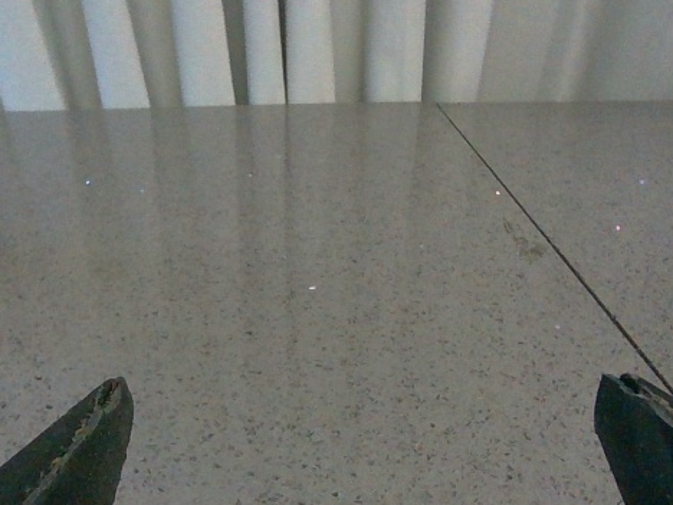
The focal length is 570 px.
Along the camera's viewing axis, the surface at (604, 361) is 29.8 cm out.
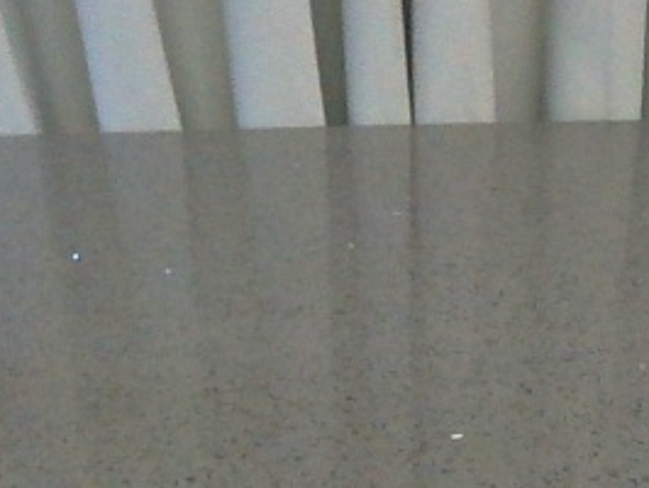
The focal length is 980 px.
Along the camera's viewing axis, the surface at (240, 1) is 71.5 cm out.
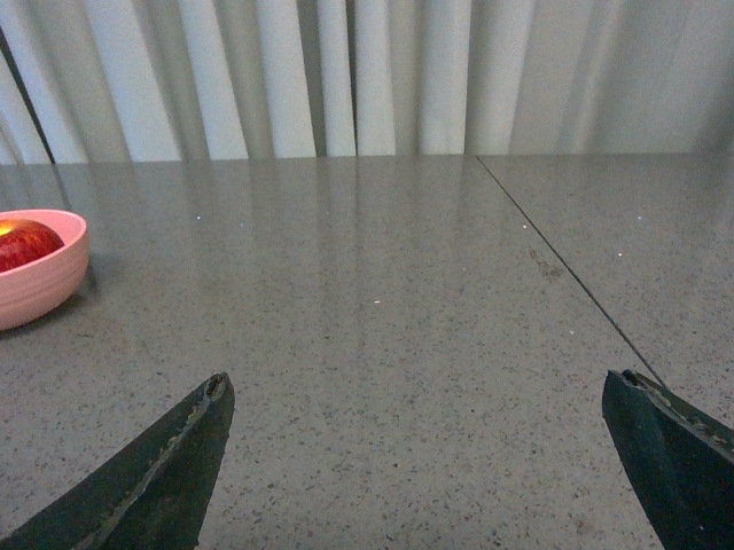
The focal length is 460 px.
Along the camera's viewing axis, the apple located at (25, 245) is 31.1 cm out.
